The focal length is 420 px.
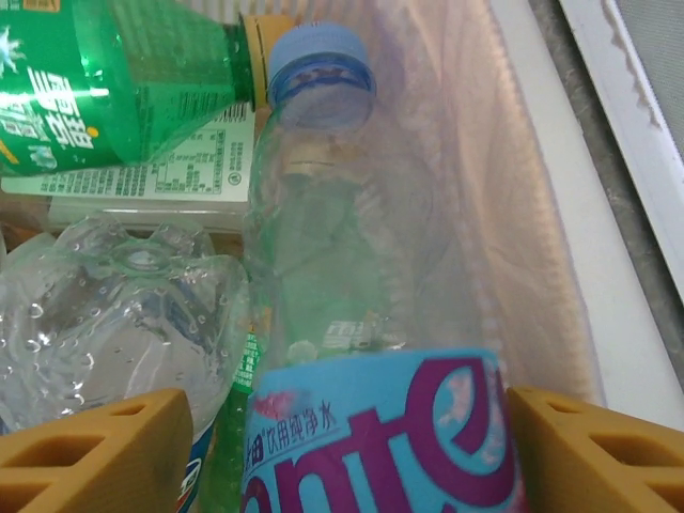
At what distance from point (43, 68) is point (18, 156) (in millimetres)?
29

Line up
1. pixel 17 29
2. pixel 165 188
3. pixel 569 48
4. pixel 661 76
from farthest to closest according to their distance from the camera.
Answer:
pixel 569 48
pixel 661 76
pixel 165 188
pixel 17 29

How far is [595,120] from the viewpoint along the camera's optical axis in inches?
10.44

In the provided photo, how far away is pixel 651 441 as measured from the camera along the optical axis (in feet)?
0.225

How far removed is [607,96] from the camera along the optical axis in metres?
0.246

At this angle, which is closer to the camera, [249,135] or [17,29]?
[17,29]

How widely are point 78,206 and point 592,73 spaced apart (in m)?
0.280

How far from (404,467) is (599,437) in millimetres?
34

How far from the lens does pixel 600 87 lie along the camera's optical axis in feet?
0.817

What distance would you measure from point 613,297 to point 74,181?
0.347 meters

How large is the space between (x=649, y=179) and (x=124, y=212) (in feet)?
0.893

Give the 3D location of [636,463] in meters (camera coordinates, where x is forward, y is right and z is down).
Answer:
(0.071, 0.050, 0.035)

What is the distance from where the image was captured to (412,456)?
66mm

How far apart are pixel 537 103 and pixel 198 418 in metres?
0.306

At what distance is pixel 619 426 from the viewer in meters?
0.071

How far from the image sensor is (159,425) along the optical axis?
0.080 metres

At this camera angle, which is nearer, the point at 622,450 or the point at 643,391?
the point at 622,450

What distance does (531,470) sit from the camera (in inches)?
3.17

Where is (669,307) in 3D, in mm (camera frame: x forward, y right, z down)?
(275, 215, 34)

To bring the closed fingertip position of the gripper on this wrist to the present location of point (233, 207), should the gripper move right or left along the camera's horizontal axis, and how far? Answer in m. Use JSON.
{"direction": "left", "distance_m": 0.042}

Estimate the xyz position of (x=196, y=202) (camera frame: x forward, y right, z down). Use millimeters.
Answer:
(158, -55, -20)

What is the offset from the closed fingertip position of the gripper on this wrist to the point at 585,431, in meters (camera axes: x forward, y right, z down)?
(-0.023, 0.040, -0.005)

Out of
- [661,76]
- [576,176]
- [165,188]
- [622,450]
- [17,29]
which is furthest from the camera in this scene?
[576,176]

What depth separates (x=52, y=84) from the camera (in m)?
0.114

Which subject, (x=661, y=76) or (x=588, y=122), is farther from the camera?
(x=588, y=122)

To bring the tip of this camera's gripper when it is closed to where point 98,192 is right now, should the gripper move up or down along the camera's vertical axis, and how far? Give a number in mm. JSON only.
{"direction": "up", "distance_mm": 57}

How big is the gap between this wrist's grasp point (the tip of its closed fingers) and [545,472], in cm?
4.1
